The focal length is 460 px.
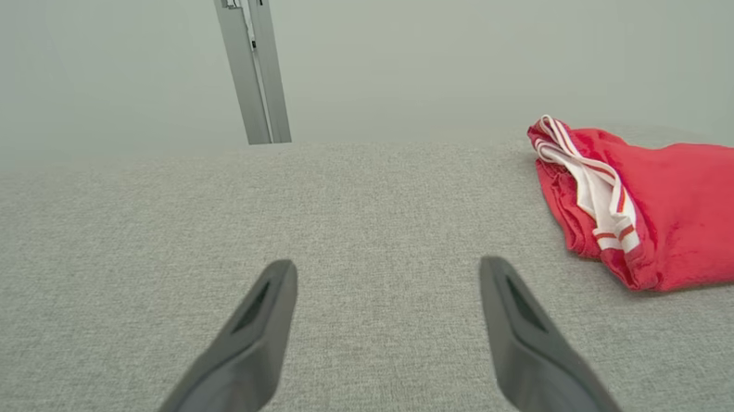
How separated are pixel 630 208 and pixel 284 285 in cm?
24.8

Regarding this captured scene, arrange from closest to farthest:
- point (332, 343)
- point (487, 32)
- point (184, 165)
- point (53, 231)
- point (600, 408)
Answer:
point (600, 408) → point (332, 343) → point (53, 231) → point (184, 165) → point (487, 32)

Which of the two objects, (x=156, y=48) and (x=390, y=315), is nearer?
(x=390, y=315)

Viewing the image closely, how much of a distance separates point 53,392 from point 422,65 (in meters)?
0.657

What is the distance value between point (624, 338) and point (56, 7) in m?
0.853

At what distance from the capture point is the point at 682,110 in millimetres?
769

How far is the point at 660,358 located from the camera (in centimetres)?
21.5

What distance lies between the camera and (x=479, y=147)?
43.9cm

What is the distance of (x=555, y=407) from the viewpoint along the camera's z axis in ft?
0.224

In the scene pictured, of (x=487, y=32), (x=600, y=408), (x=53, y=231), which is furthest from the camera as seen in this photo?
(x=487, y=32)

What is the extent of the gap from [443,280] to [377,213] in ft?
0.274

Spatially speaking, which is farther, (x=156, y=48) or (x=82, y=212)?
(x=156, y=48)

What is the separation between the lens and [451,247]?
29.3 cm

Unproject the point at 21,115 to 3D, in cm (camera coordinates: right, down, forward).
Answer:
(-59.6, -15.7, 78.5)

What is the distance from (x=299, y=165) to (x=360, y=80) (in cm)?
37.5

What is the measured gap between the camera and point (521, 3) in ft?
2.284

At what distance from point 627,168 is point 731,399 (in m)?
0.169

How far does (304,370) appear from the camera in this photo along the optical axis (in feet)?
0.715

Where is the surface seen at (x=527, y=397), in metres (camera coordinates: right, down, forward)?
(0.028, 0.033, 0.077)

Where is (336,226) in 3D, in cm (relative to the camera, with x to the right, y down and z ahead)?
(-2.1, 1.5, 32.0)

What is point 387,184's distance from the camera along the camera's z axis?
0.372 meters

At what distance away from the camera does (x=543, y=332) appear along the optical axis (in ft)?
0.264

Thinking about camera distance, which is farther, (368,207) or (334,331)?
(368,207)
